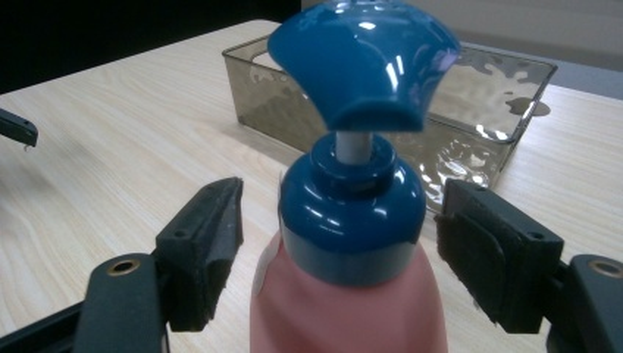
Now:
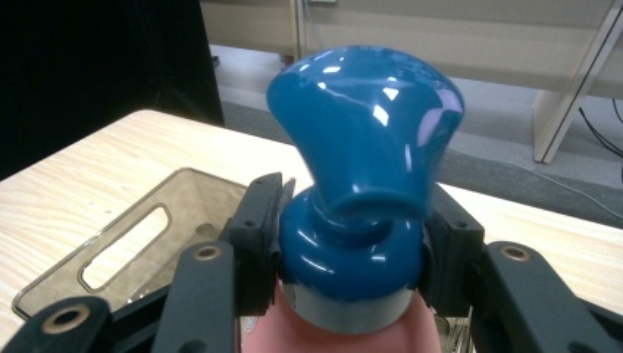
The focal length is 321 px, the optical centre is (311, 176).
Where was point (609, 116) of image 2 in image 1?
out of view
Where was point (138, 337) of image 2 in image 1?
on the gripper
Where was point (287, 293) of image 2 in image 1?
on the gripper
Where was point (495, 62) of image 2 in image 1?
[589, 41]
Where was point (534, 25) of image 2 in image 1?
out of view
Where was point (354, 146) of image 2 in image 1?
moved
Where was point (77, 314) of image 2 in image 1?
on the gripper
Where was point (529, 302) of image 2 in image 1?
on the gripper
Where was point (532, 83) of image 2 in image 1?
out of view
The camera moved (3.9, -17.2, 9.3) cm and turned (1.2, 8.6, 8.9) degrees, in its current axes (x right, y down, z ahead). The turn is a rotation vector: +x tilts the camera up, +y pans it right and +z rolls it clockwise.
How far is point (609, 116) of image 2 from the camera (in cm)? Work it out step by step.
Match in image 1: out of view, so can't triangulate
Depth by eye: about 168.3 cm
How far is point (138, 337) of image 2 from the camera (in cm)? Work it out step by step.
Match in image 1: it moves with the camera, so can't triangulate
Depth by eye: about 6.0 cm
